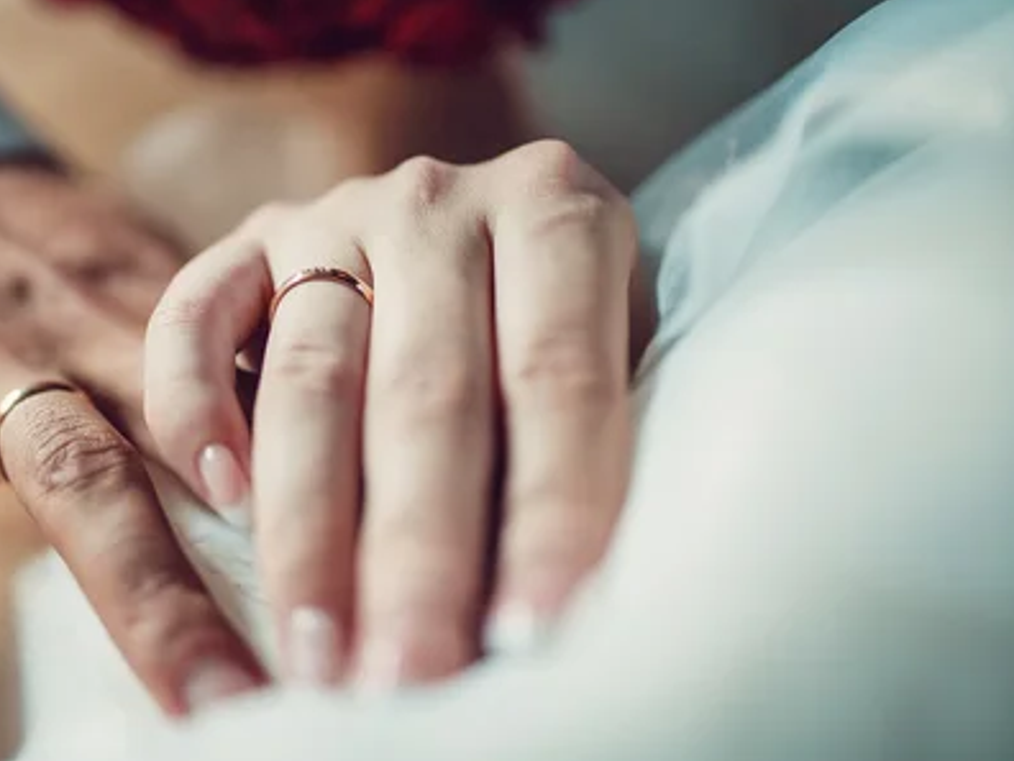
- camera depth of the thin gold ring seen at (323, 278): 42cm
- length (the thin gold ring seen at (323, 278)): 2cm
